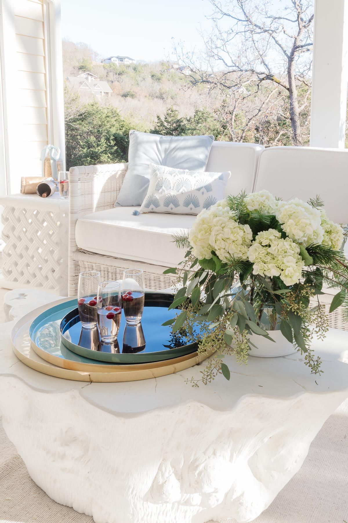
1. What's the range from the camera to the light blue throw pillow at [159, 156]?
~354.3 cm
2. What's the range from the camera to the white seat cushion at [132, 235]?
~308.3 cm
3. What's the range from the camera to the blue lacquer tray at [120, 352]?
~197.6 cm
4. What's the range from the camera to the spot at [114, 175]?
~352.5 cm
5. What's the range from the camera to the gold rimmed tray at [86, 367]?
~189.7 cm
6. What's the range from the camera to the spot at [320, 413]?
~189.7 cm
